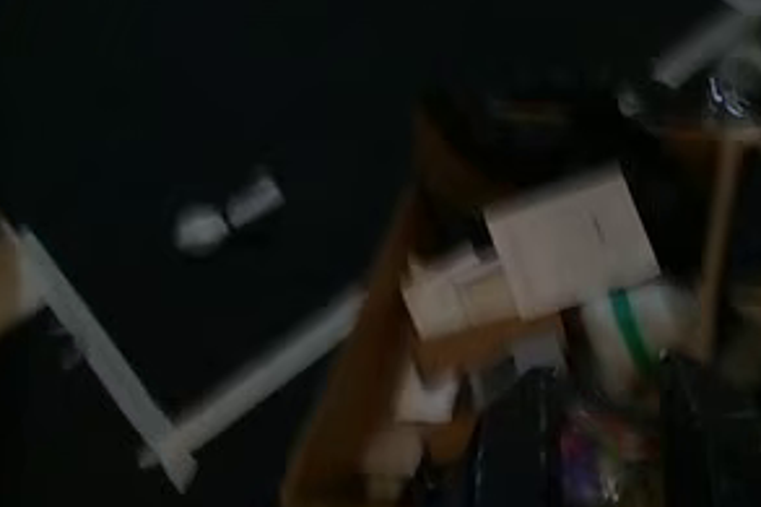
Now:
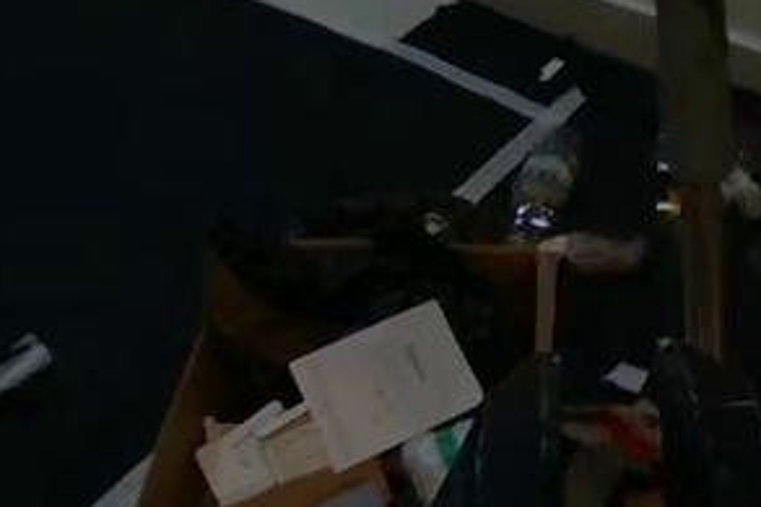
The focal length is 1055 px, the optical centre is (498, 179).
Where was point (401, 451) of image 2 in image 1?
[581, 309]
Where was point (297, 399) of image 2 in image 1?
[491, 252]
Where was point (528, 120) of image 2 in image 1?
[734, 9]
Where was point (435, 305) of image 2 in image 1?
[621, 182]
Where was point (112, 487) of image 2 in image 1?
[331, 314]
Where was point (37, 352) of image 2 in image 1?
[272, 193]
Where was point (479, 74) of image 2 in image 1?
out of view
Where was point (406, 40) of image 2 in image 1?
out of view
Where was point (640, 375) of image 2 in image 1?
out of view
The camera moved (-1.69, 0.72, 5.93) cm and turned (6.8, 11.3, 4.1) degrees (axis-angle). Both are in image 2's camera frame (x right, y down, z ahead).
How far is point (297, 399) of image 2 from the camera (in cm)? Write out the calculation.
Match in image 1: (491, 252)
Lens distortion: small
Without the rotation = (491, 252) rotated by (-6.8, -11.3, -4.1) degrees = (288, 391)
Disparity in x = 288 - 297 = -9 px, too small to triangulate
Depth by eye ≈ 76.1 cm
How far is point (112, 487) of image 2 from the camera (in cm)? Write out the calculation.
Match in image 1: (331, 314)
Lens distortion: small
Without the rotation = (331, 314) rotated by (-6.8, -11.3, -4.1) degrees = (117, 475)
Disparity in y = 475 - 487 = -12 px
Pixels from centre = 475 - 179 = 296 px
Depth = (focal length × move down - pixels from centre × move ahead) / disparity = (1055 × 0.72 - 296 × 5.93) / (-12) = (759.6 - 1755.28) / (-12) = -995.68 / (-12) = 83.0 cm
